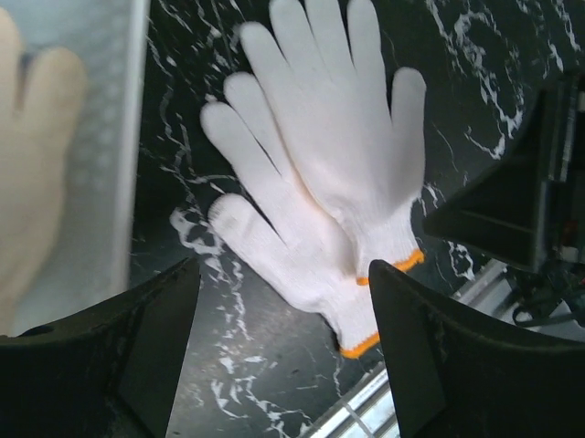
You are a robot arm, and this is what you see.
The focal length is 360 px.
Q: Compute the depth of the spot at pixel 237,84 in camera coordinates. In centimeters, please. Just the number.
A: 26.0
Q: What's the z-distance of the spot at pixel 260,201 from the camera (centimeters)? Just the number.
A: 26.4
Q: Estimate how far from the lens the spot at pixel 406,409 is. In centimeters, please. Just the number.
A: 10.5
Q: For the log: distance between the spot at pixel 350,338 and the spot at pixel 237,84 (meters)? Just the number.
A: 0.214
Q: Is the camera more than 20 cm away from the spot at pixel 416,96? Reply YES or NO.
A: YES.
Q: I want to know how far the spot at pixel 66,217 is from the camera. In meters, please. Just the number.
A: 0.226
